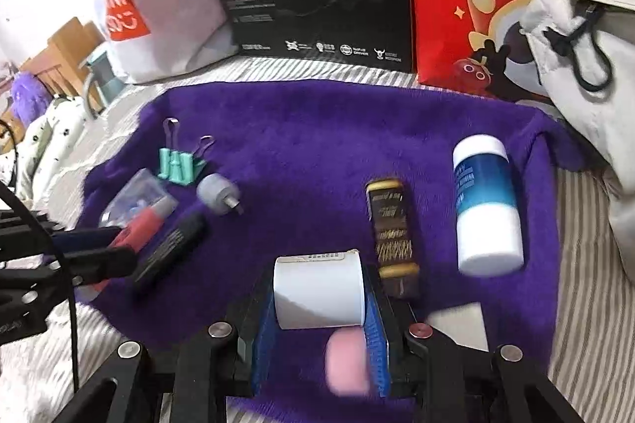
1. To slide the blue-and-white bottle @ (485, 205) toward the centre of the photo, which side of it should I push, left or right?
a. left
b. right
b.
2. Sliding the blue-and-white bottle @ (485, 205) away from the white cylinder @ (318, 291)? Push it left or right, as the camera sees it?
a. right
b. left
a.
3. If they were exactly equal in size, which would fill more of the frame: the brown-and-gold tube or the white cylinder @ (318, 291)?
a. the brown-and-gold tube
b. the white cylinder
b.
